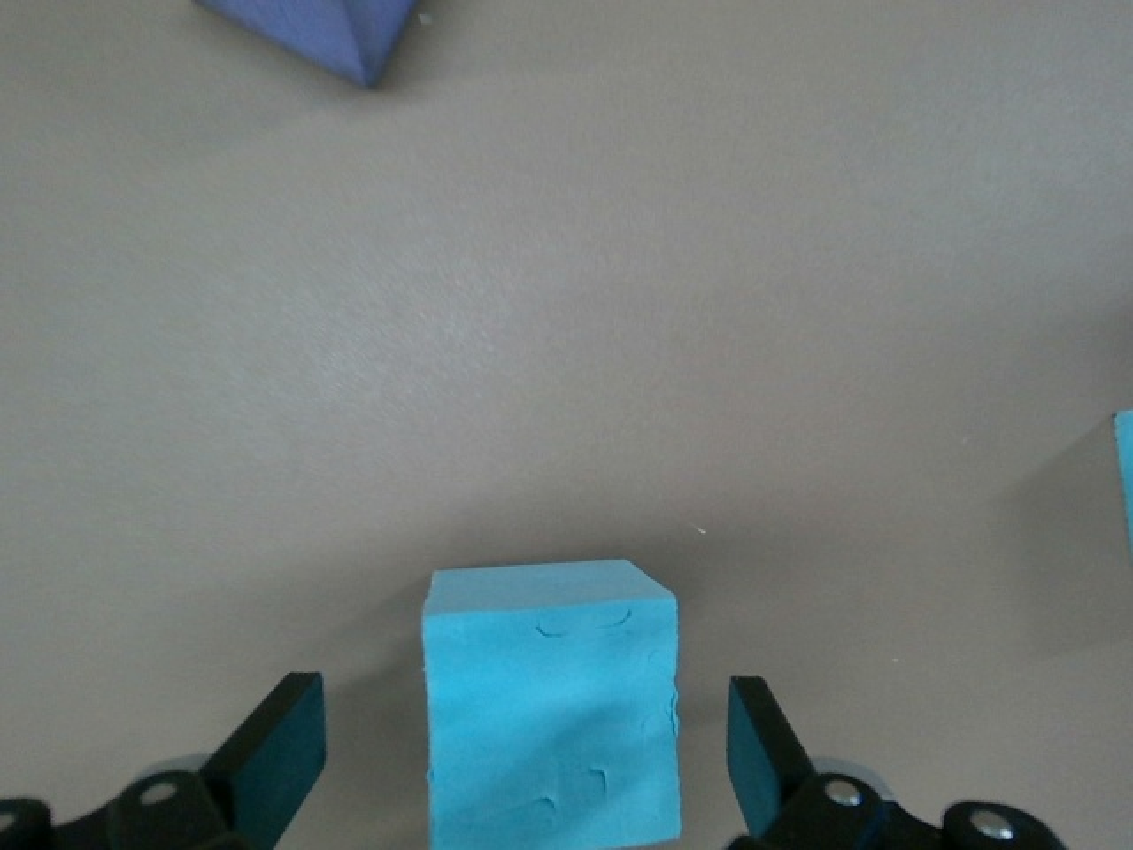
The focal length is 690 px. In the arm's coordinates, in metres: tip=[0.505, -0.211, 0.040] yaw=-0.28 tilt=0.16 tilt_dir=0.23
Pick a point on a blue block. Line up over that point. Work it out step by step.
Blue block: pixel (549, 656)
Going straight down, the gripper lands at: (528, 692)
Gap right in the picture ≈ 0.004 m
Gap up in the picture ≈ 0.012 m
Picture right, in the arm's axes = (cos(yaw), sin(yaw)) = (cos(-0.28), sin(-0.28)) = (0.961, -0.276)
Picture up, in the arm's axes = (-sin(yaw), cos(yaw)) = (0.276, 0.961)
Move = gap right · picture right + gap up · picture up = 0.004 · (0.961, -0.276) + 0.012 · (0.276, 0.961) = (0.007, 0.010) m
Target = tip + move = (0.505, -0.211) + (0.007, 0.010) = (0.512, -0.201) m
Distance to move = √(0.007² + 0.010²) = 0.012 m
Lined up before moving (within 0.02 m)? 0.012 < 0.02, so yes
